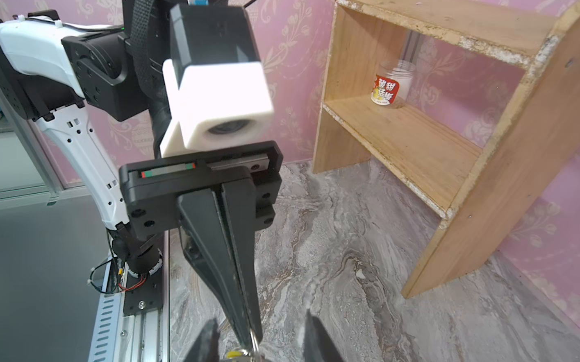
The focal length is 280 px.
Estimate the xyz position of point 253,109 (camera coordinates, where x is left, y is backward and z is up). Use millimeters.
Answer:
(14, -101, 25)

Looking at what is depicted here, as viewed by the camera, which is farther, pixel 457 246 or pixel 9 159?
pixel 9 159

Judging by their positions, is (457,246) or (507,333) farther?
(507,333)

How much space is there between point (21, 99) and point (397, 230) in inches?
29.40

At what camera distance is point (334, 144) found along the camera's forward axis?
0.800 m

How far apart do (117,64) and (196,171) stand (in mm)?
130

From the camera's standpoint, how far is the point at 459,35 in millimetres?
368

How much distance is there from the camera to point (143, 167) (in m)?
0.150

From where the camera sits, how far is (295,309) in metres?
0.534

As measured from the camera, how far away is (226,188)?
0.156 meters

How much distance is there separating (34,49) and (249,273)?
33.3 cm

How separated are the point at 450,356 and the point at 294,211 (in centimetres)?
39.3

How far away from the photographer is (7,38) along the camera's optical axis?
0.276 metres

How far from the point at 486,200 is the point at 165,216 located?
1.492ft

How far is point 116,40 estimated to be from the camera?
0.211 m

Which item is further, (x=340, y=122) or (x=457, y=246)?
(x=340, y=122)

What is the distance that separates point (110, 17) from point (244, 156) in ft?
1.971

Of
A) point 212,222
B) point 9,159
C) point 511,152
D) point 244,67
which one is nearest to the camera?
point 244,67

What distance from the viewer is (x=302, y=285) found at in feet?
1.873

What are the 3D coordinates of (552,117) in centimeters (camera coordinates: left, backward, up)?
(-31.3, -36.8, 7.2)

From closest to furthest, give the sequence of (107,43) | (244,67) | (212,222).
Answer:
(244,67) < (212,222) < (107,43)

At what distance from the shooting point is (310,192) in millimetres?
776

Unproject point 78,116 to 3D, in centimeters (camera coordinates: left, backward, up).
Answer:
(32.3, -38.7, 9.2)
